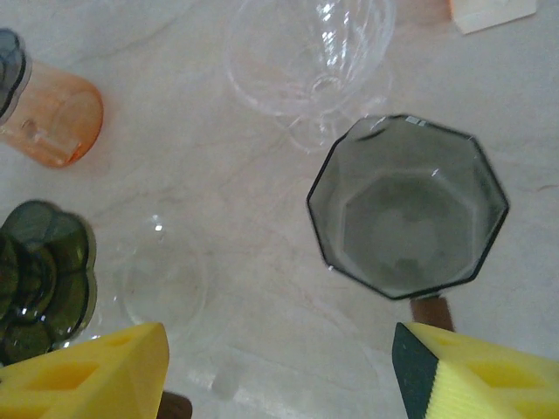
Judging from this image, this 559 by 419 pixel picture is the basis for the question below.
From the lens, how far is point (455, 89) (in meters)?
0.24

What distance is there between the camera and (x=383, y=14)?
275mm

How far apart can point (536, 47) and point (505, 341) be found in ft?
0.64

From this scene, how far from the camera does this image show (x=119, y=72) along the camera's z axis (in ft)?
1.23

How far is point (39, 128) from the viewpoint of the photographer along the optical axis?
1.004ft

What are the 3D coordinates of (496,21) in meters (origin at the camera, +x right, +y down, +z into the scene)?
(0.157, -0.134, 0.241)

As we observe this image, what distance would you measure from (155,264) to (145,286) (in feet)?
0.07

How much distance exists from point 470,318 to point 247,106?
236 millimetres

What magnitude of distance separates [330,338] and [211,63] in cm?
26.9

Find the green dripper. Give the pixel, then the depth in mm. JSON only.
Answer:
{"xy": [35, 279], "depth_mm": 186}

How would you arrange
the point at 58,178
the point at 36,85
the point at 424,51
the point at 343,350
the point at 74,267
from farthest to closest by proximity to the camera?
the point at 58,178
the point at 36,85
the point at 424,51
the point at 343,350
the point at 74,267

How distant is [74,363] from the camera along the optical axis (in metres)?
0.07

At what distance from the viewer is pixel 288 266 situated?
26.3cm

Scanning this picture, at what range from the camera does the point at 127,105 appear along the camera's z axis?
14.22 inches

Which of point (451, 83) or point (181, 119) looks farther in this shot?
point (181, 119)

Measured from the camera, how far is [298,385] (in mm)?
242

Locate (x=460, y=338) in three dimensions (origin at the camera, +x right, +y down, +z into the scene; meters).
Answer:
(0.043, 0.029, 0.078)

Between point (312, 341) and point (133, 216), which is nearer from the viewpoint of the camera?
point (312, 341)

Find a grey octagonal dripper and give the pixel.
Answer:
(406, 205)
